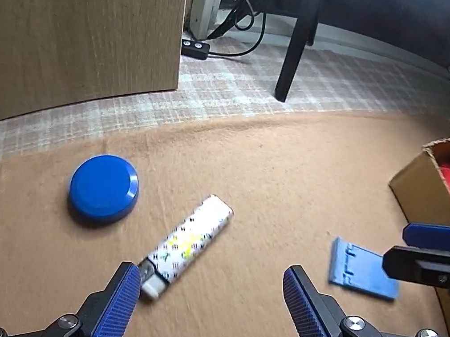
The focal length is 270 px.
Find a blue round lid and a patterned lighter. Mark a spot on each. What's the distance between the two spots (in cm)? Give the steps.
Blue round lid: at (105, 183), depth ≈ 17.8 cm
Patterned lighter: at (164, 263), depth ≈ 16.2 cm
Offset across the image ≈ 6.7 cm
Depth offset = 17.8 − 16.2 = 1.6 cm
Straight-line distance = √(offset across the image² + depth offset²) = √(6.7² + 1.6²) = 6.9 cm
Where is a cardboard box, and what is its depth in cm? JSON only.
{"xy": [419, 187], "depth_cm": 21.2}
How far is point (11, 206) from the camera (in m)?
0.166
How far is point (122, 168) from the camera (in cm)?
18.6
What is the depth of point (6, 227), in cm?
15.8
